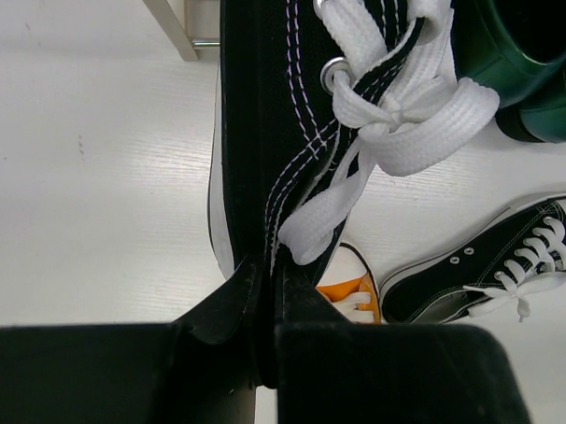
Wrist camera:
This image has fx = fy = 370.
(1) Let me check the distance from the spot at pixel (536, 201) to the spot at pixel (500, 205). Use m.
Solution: 0.034 m
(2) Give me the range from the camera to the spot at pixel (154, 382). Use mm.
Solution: 34 mm
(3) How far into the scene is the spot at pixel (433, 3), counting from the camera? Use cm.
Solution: 10.4 cm
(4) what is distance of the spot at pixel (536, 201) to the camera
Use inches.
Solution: 14.6 in
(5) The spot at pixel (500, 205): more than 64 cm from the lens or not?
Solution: no
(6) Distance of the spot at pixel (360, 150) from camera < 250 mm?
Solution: yes
